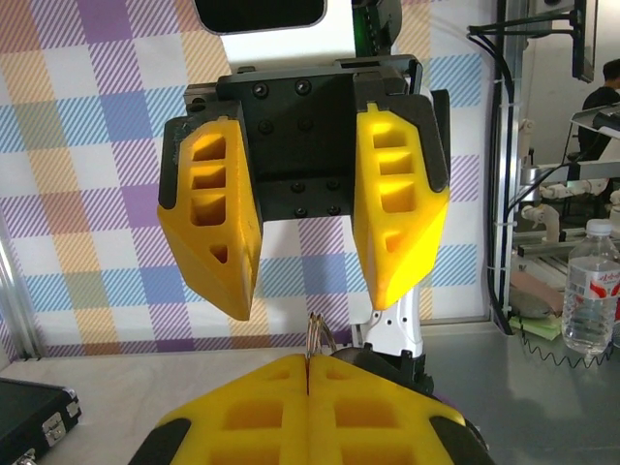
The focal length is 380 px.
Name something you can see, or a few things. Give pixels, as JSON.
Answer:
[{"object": "keyring", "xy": [317, 337]}]

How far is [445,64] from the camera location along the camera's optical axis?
2.191 ft

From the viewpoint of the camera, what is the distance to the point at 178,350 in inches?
34.09

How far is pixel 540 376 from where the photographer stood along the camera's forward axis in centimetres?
60.1

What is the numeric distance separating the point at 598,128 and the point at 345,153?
0.548 metres

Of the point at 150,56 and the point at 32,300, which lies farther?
the point at 32,300

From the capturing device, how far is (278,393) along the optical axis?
0.072 meters

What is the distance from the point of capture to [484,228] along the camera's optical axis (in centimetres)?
74.1

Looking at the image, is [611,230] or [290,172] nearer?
[290,172]

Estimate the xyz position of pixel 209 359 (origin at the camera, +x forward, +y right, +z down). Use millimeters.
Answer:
(742, -185, 247)

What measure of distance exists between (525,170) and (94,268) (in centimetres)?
88.7

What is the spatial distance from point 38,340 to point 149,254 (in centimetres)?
35.8

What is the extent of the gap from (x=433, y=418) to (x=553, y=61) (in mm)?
4082

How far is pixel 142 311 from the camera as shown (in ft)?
2.770

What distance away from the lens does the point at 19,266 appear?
2.715 ft

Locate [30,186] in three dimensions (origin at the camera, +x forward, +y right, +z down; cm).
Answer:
(77.5, -56.4, -9.7)

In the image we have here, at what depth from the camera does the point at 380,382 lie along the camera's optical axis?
76mm

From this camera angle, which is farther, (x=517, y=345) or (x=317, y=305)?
(x=317, y=305)
